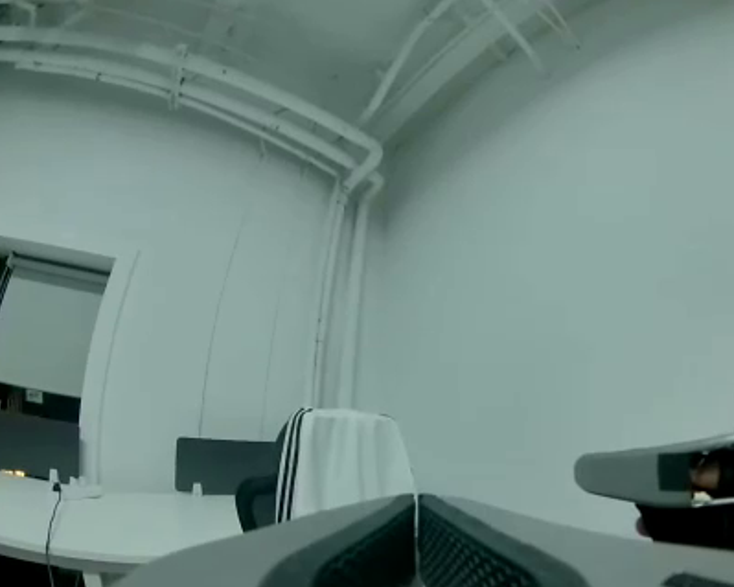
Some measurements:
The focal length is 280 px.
garment (x, y): (341, 464)
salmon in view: No
